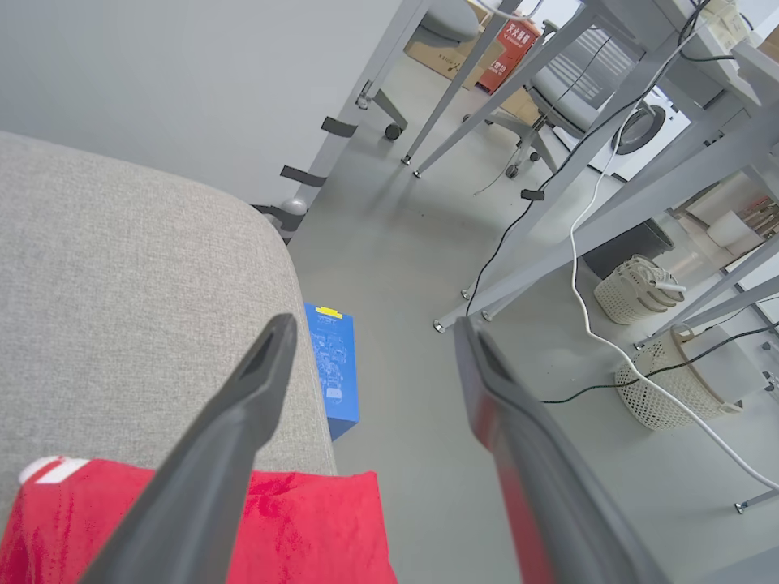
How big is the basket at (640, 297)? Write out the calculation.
True size: about 25.3 cm
Opposite edges: (619, 266), (652, 314)
Size in the image = sqrt((652 - 619)^2 + (314 - 266)^2) = 58 px
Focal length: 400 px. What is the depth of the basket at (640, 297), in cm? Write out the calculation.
Depth = focal length * true size / size in the image = 400 * 25.3 / 58 = 174.5 cm
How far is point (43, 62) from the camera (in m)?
0.41
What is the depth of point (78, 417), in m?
0.21
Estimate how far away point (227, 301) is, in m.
0.31
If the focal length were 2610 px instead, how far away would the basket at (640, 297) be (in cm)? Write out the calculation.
Depth = focal length * true size / size in the image = 2610 * 25.3 / 58 = 1138.5 cm
